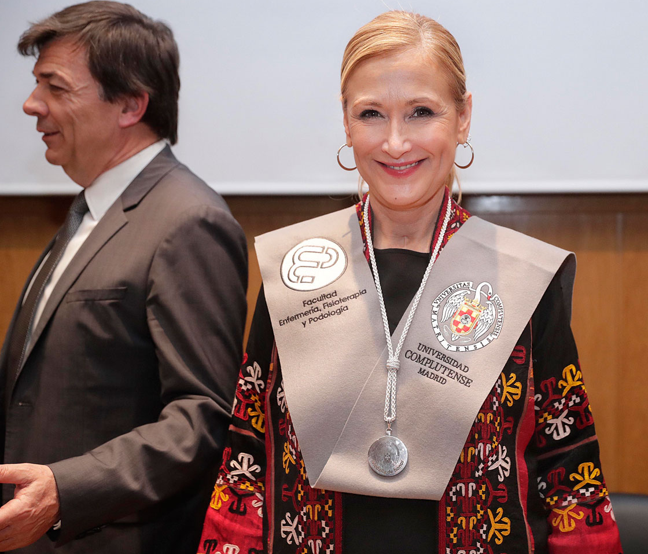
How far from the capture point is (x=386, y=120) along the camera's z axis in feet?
3.38

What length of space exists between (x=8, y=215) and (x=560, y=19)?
189 cm

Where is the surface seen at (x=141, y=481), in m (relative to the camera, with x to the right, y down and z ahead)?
(-0.31, 0.35, 1.14)

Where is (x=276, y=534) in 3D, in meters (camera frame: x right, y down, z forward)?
(-0.07, 0.40, 1.03)

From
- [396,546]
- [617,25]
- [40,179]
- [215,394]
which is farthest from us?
[40,179]

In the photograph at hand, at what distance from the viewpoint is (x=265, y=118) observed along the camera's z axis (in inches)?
80.4

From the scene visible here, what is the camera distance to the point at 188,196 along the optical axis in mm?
1385

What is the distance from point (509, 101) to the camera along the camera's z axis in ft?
6.24

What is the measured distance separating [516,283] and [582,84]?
1047mm

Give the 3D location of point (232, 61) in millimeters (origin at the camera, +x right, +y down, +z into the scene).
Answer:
(-284, -670, 2051)

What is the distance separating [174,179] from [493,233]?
71 centimetres

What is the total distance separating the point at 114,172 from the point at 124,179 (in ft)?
0.11

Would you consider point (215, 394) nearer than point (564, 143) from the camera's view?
Yes

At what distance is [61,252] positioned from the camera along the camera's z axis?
1.45 meters

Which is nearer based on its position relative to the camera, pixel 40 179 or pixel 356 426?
pixel 356 426

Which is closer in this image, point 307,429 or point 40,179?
point 307,429

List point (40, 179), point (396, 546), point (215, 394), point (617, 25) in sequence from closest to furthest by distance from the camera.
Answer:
point (396, 546) < point (215, 394) < point (617, 25) < point (40, 179)

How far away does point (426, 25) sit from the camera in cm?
105

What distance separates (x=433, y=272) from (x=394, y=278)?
63 mm

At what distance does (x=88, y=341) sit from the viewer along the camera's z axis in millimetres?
1284

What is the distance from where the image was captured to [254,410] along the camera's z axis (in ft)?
3.60

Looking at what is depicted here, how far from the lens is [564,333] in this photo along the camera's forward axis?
1039mm

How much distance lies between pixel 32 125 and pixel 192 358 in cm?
139
